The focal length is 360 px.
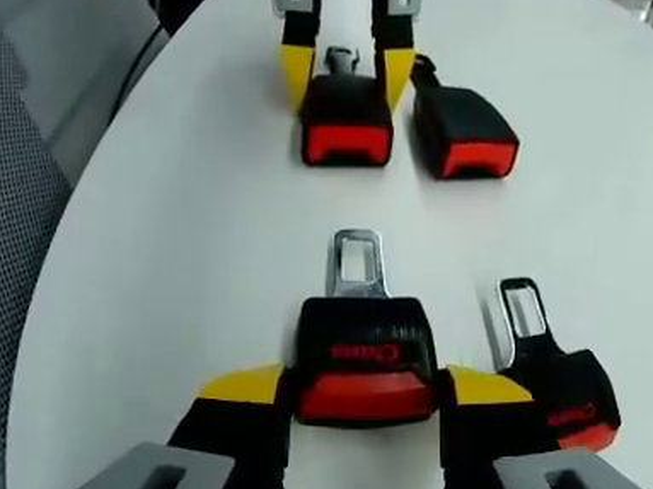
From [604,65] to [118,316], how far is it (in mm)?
573

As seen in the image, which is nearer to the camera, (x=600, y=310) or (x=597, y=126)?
(x=600, y=310)

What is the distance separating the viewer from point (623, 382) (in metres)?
0.126

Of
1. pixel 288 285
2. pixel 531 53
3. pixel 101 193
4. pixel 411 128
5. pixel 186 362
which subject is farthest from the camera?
pixel 531 53

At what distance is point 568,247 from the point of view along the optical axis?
0.570 ft

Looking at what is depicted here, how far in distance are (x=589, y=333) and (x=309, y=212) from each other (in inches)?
6.29

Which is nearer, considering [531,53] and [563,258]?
[563,258]

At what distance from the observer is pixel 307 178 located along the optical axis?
0.202m

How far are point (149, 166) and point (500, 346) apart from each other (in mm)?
222

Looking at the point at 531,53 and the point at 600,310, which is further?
the point at 531,53

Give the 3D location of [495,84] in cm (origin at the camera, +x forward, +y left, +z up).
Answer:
(27.2, -14.9, 13.9)

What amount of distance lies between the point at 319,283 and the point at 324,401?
0.067 metres

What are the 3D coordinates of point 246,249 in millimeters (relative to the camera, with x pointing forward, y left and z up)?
(175, 39, -3)

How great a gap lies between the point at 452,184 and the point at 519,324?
0.092 m

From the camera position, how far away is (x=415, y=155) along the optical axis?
0.214 m

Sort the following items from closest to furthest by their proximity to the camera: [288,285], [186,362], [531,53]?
[186,362]
[288,285]
[531,53]

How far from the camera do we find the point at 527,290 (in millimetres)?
147

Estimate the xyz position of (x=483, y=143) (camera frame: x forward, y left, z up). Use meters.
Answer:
(0.179, -0.085, 0.053)

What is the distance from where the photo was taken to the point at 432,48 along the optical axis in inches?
12.09

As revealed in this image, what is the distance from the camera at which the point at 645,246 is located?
17.1 centimetres

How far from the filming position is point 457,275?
0.167 metres

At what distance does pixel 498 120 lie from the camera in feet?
0.619

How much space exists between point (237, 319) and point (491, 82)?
281mm
